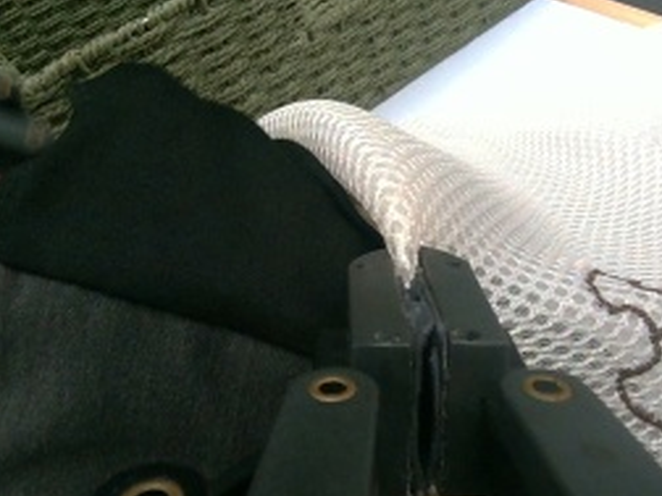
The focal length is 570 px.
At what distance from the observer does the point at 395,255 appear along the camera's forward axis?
0.106 meters

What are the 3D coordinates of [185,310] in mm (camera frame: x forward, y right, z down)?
(106, -27, 12)

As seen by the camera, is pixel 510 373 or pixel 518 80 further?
pixel 518 80

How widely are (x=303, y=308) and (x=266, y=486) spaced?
0.060 m

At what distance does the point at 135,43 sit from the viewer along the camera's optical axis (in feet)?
0.860

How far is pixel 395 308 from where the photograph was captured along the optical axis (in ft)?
0.285

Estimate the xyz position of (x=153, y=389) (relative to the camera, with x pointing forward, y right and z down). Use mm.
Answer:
(102, -31, 25)

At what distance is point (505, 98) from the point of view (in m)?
0.364

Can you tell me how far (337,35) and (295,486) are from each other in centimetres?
30.9

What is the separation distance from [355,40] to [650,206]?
191 millimetres

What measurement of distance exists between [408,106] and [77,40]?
0.940 feet

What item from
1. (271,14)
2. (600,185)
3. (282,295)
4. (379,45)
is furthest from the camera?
(379,45)

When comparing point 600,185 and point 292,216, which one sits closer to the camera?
point 292,216

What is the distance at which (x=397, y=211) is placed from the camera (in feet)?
0.380

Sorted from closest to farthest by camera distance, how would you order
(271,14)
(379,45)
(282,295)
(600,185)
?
(282,295), (600,185), (271,14), (379,45)

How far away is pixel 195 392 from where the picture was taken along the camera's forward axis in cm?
10.4

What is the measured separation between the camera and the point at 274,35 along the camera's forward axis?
304mm

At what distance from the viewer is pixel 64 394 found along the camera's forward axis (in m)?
0.099

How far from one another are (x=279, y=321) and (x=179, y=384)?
0.022 m

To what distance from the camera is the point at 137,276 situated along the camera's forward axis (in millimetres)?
105

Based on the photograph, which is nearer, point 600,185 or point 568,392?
point 568,392

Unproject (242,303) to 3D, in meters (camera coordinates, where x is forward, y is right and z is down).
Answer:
(0.109, -0.017, 0.011)

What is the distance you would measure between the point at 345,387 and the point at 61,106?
0.238 m
